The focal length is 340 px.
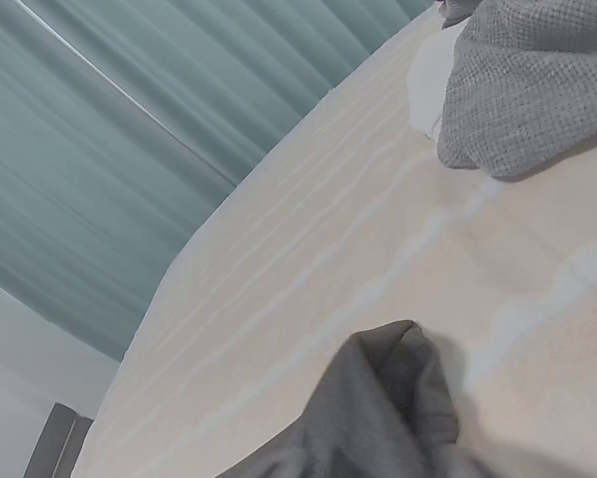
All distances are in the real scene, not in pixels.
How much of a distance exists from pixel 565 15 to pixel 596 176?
0.235 ft

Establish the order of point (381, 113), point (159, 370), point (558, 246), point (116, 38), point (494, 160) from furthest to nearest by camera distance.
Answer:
point (116, 38) → point (159, 370) → point (381, 113) → point (494, 160) → point (558, 246)

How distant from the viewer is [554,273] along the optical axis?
9.6 cm

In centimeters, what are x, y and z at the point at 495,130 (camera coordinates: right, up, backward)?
(9.2, 5.5, -14.2)

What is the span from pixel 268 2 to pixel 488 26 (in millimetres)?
1255

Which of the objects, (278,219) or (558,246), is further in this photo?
(278,219)

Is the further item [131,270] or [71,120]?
[131,270]

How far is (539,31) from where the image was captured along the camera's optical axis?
0.117m

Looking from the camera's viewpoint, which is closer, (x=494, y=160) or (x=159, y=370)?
(x=494, y=160)

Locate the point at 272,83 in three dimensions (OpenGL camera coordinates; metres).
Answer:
(-0.113, 0.596, -1.280)

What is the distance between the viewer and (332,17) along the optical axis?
1142 mm

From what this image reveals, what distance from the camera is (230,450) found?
0.603ft

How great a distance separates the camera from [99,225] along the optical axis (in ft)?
5.526

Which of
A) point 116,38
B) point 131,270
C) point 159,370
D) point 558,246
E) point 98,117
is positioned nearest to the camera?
point 558,246

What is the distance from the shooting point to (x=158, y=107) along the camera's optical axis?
1359mm

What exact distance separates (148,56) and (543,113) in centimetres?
149.6

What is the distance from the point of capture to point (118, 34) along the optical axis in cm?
121.0

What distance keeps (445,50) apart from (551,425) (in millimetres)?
256

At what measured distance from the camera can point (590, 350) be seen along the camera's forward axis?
71mm

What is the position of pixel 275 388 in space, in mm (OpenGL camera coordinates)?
(-15, -86, -188)

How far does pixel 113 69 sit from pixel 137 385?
1.300m

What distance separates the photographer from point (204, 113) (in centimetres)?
136.0
